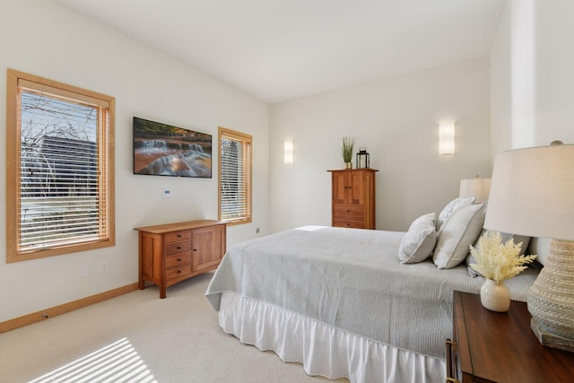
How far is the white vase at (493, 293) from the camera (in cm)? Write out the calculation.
Opposite edges: (495, 281), (495, 312)
True size ≈ 12.7 cm
Size in the image = 312 - 281 = 31 px
Focal length ≈ 260 px
Distance from the camera = focal length × true size / size in the image = 260 × 12.7 / 31 = 106.5 cm
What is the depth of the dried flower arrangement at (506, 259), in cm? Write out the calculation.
Opposite edges: (469, 258), (536, 258)
True size ≈ 28.1 cm
Size in the image = 536 - 469 = 67 px
Distance from the camera = focal length × true size / size in the image = 260 × 28.1 / 67 = 109.0 cm
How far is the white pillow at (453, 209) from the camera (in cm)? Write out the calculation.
Opposite edges: (436, 225), (474, 197)
True size ≈ 39.4 cm
Size in the image = √((474 - 436)² + (225 - 197)²) = 47 px
Distance from the camera = focal length × true size / size in the image = 260 × 39.4 / 47 = 218.0 cm
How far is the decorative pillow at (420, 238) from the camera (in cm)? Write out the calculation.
Opposite edges: (419, 216), (419, 262)
True size ≈ 29.0 cm
Size in the image = 262 - 216 = 46 px
Distance from the camera = focal length × true size / size in the image = 260 × 29.0 / 46 = 163.9 cm
